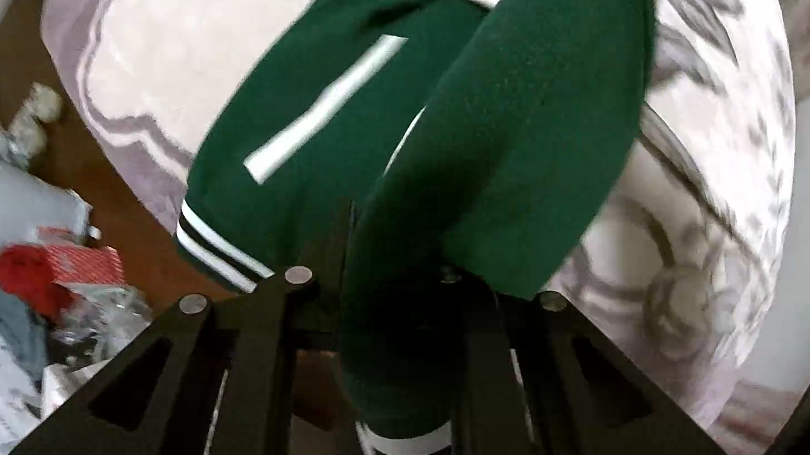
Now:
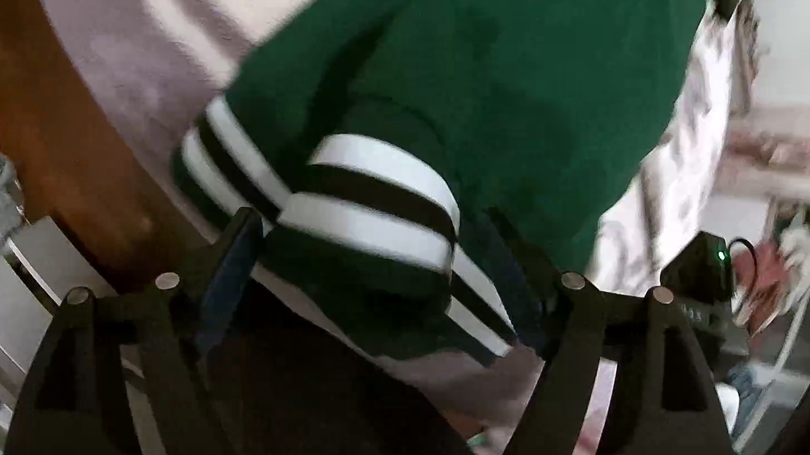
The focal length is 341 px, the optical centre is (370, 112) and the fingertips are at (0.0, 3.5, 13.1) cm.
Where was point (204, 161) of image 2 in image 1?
[190, 241]
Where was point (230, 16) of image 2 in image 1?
[186, 149]
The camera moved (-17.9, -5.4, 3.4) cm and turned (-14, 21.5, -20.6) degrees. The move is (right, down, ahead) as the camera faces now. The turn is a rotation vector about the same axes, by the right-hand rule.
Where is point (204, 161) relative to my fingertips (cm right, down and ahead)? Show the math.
In image 1: (190, 241)
Lens distortion: too large to triangulate
Estimated depth: about 14.5 cm
Right of the camera: about -7.7 cm
Down from the camera: about 2.3 cm
Offset = (right, down, depth) - fingertips = (-7.7, 2.3, 14.5) - (0.0, 3.5, 13.1) = (-7.7, -1.2, 1.4) cm
Between the fingers? no
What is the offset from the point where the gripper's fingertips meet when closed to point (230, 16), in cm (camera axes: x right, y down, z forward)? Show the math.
In image 1: (186, 149)
Lens distortion: too large to triangulate
Estimated depth: about 16.2 cm
Right of the camera: about -7.3 cm
Down from the camera: about -5.0 cm
Offset = (right, down, depth) - fingertips = (-7.3, -5.0, 16.2) - (0.0, 3.5, 13.1) = (-7.3, -8.5, 3.1) cm
Between the fingers? no
